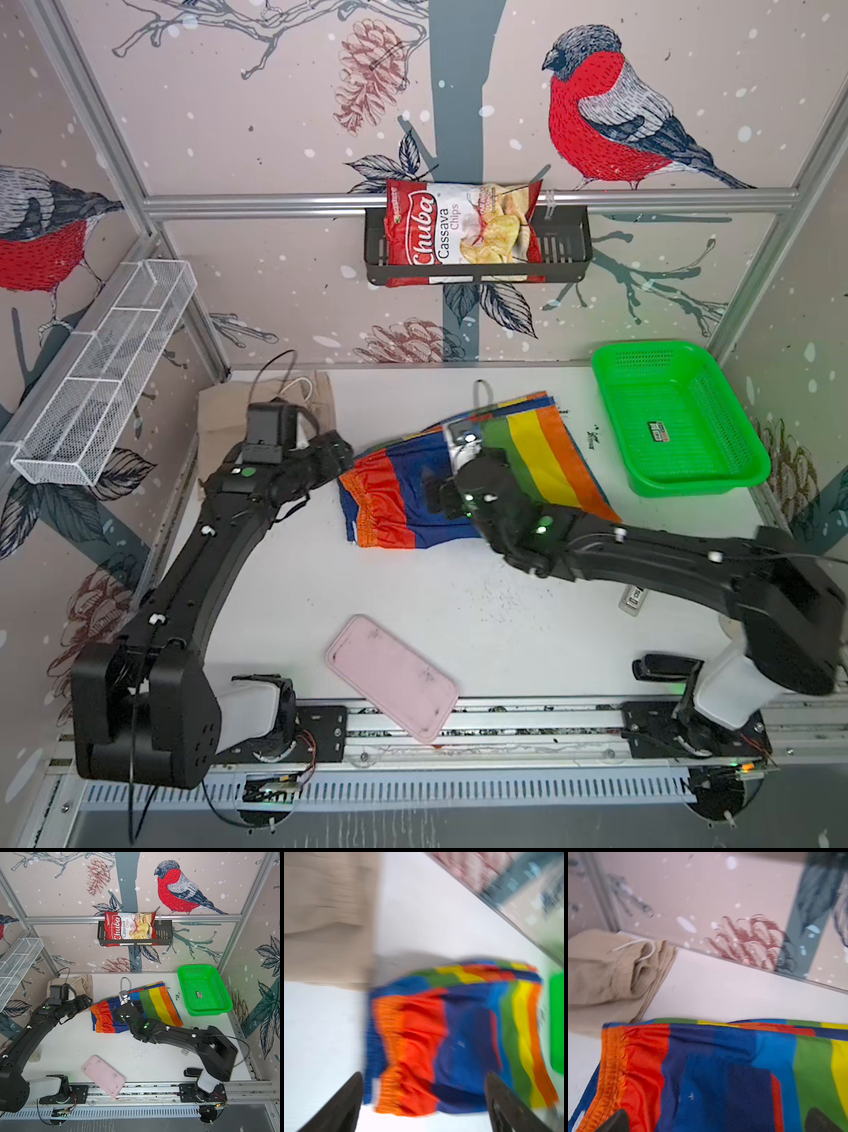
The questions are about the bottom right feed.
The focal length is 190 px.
Q1. How far ahead of the fingertips, along the approach axis, is the striped shorts located at x=741, y=1077? Tell me briefly.
A1. About 0.147 m.

Q2. Should the end effector go left or right so it's aligned with the striped shorts located at x=741, y=1077? Tell me briefly.
A2. The striped shorts located at x=741, y=1077? right.

